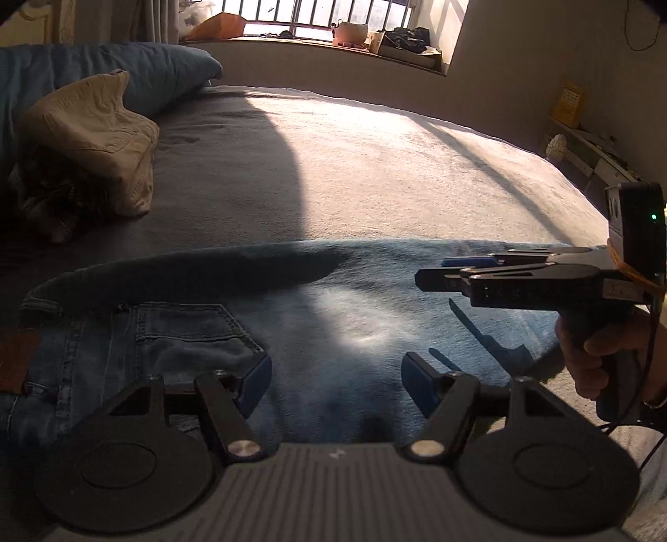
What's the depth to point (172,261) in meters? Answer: Point (172,261) sits about 0.226 m away.
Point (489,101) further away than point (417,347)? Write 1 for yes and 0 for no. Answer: 1
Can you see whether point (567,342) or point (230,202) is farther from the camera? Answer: The farther one is point (230,202).
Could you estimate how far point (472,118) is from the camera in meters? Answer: The depth is 1.399 m.
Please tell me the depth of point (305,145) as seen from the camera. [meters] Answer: 0.495 m.
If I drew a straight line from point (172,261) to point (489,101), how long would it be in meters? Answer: They're about 1.740 m apart.
